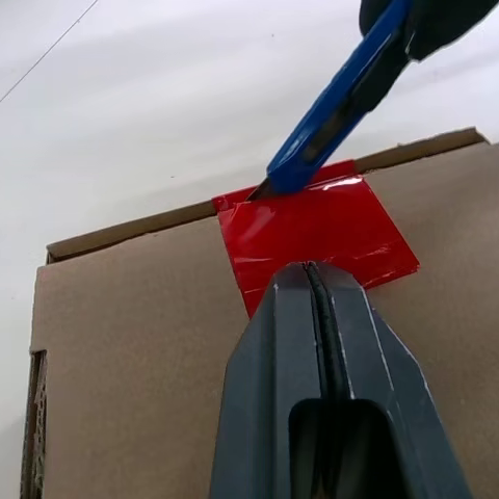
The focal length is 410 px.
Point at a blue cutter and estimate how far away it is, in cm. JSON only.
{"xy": [341, 106], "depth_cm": 10.9}
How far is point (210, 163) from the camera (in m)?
0.216
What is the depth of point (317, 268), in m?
0.100
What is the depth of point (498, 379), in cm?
8.4
